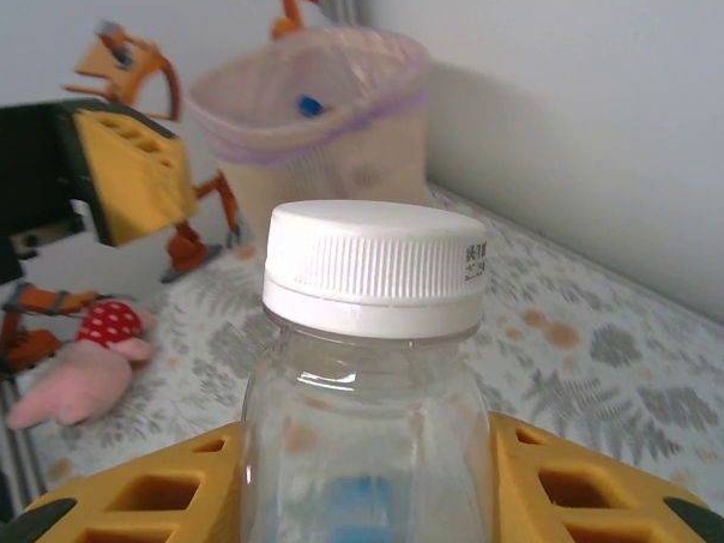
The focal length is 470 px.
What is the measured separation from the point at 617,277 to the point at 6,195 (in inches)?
26.38

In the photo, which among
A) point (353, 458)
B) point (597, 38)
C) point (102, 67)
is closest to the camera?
point (353, 458)

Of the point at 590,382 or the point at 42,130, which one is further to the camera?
the point at 590,382

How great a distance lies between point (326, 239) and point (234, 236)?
2.795 ft

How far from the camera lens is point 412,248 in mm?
71

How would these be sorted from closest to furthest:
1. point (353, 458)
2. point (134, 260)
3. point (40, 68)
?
point (353, 458) → point (40, 68) → point (134, 260)

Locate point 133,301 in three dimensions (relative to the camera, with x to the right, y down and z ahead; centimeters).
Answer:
(-39.7, 5.2, 81.9)

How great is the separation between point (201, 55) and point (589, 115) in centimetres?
55.1

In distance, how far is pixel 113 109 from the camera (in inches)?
8.01

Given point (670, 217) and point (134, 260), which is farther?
point (134, 260)

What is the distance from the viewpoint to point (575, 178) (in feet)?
2.178

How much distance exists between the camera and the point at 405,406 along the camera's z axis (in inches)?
2.87

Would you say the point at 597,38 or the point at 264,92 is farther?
the point at 264,92

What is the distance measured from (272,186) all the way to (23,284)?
0.456 meters

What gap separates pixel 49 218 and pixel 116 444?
0.453 metres

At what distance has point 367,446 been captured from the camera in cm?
7.0

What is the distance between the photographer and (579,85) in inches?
23.21

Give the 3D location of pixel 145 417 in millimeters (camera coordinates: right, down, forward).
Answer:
(-272, 184, 590)

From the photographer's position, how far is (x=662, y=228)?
601 millimetres

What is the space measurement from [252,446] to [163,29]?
2.381 ft

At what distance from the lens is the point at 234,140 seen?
1.554 feet

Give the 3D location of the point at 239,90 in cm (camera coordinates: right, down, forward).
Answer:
(-16.0, -23.5, 61.3)

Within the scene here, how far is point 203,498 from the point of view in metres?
0.064
